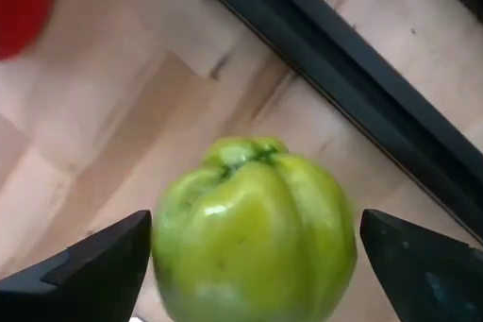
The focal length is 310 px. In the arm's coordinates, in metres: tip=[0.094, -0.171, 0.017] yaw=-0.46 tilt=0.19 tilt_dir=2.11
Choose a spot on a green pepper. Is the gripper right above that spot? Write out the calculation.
Green pepper: at (255, 231)
Going straight down, the gripper lands at: (263, 223)
Gap right in the image: about -0.001 m
Gap up in the image: about 0.009 m (measured in the arm's xy plane; from this camera angle, the point appears below the landing spot)
Image right, in the arm's axes = (cos(yaw), sin(yaw)) = (cos(-0.46), sin(-0.46)) = (0.896, -0.444)
Image up, in the arm's axes = (-sin(yaw), cos(yaw)) = (0.444, 0.896)
Move = gap right * image right + gap up * image up = -0.001 * (0.896, -0.444) + 0.009 * (0.444, 0.896) = (0.003, 0.009) m
New position = tip + move = (0.094, -0.171) + (0.003, 0.009) = (0.097, -0.162) m
Distance to move = sqrt(0.003^2 + 0.009^2) = 0.009 m
Lined up (within 0.02 m)? 0.009 < 0.02, so yes
